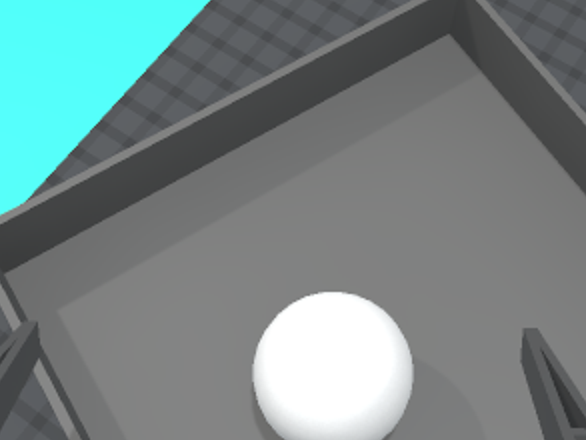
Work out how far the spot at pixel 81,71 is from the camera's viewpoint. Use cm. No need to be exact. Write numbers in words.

Thirty-one centimetres

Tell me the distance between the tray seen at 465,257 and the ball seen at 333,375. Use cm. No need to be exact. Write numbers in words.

Seven centimetres

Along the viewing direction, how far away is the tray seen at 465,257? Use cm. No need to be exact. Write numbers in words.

Twenty-eight centimetres

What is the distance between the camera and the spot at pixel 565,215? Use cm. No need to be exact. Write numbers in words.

Twenty-nine centimetres

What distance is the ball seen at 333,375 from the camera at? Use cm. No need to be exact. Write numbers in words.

Twenty-three centimetres

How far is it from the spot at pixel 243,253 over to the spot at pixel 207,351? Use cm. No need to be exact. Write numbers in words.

Three centimetres

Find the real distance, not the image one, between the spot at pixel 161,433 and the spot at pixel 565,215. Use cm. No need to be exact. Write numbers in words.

Thirteen centimetres

